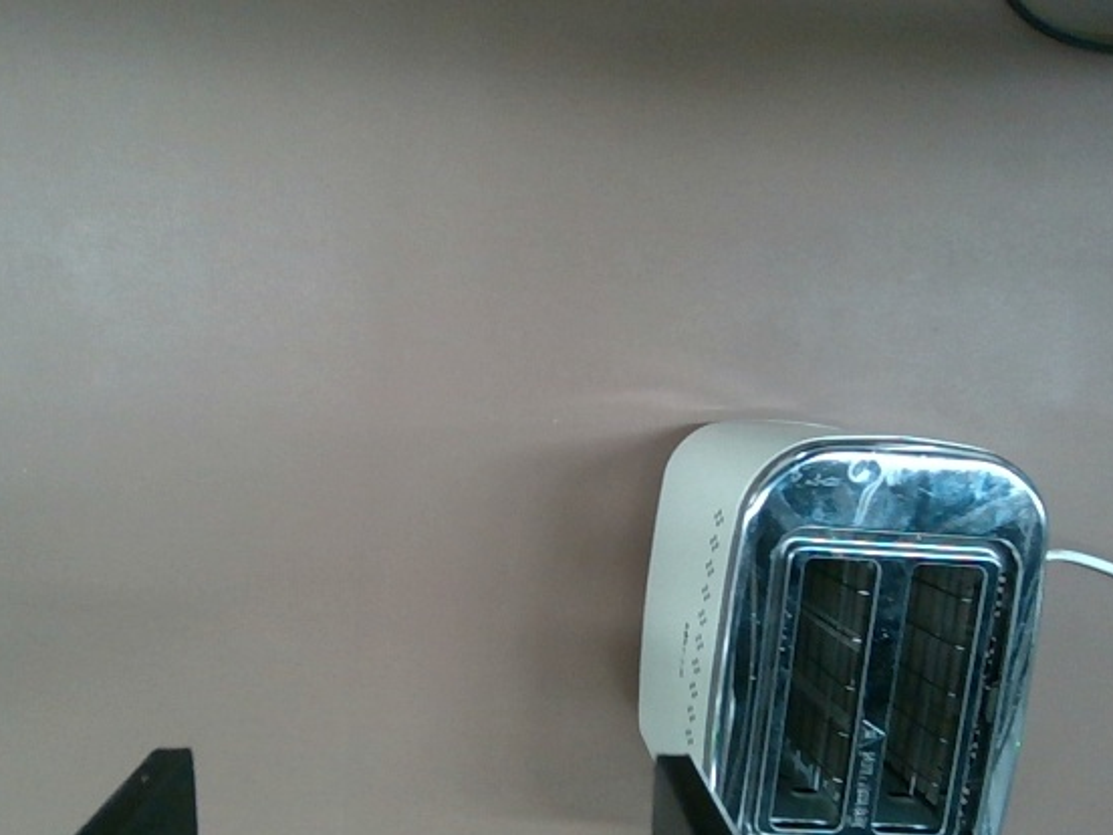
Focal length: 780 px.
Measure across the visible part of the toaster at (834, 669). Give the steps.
True span ≈ 21.2 cm
Edges: (641, 643), (1025, 695)
Span in the image = sqrt((1025 - 641)^2 + (695 - 643)^2) = 388 px
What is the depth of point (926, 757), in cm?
40.3
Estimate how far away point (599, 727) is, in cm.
56.6
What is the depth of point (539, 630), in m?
0.556
